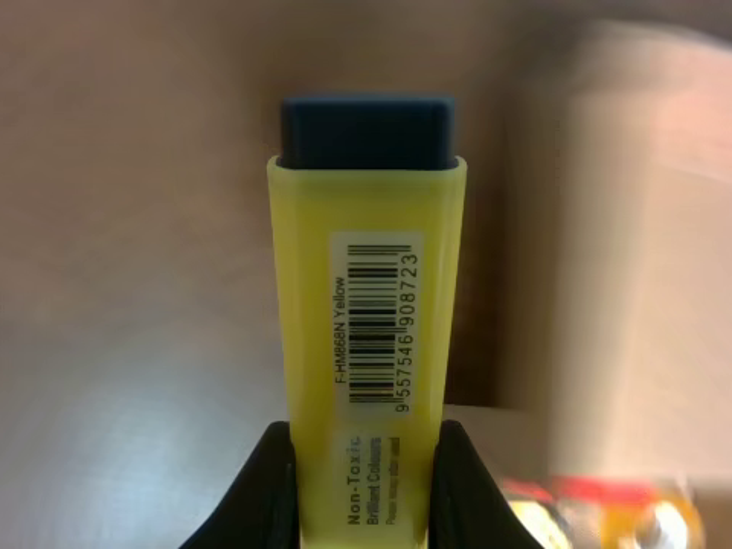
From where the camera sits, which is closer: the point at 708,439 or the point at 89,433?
the point at 89,433

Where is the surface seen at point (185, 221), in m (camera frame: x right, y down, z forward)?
(-0.084, -0.024, 0.227)

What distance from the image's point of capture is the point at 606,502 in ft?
0.955

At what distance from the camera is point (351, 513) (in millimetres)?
83

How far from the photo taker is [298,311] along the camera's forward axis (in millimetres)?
71

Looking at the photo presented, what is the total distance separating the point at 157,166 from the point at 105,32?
0.203ft

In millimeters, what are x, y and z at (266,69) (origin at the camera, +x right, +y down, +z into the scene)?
(-47, -97, 233)

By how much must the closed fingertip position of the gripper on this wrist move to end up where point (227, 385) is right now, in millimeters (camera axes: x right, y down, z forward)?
(-64, 19, 140)

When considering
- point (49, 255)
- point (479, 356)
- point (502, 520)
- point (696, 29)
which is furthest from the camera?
point (696, 29)

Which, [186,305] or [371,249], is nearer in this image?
[371,249]

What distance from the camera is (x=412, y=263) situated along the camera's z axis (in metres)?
0.067

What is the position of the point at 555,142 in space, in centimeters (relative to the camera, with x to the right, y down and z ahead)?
(10.4, -7.3, 27.3)

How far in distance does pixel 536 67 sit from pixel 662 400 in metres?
0.209

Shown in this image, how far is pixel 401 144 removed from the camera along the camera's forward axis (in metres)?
0.064

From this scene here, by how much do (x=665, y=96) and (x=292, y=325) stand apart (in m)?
0.307

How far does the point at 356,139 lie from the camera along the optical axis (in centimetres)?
6.4

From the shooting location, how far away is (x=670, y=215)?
0.294 meters

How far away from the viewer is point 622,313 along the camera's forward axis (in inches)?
11.34

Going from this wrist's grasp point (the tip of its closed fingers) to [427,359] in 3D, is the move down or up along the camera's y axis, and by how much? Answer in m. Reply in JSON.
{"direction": "up", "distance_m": 0.021}

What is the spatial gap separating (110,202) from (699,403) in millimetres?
350

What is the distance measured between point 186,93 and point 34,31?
0.217 ft

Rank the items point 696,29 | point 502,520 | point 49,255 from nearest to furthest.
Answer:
point 502,520
point 49,255
point 696,29

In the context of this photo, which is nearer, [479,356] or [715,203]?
[479,356]

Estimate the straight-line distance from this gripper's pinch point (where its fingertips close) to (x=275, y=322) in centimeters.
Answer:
15.0

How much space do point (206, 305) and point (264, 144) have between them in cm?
8.1

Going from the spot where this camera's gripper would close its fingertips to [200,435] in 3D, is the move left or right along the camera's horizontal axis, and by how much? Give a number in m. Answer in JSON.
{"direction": "left", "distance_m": 0.077}

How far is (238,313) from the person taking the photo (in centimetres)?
23.5
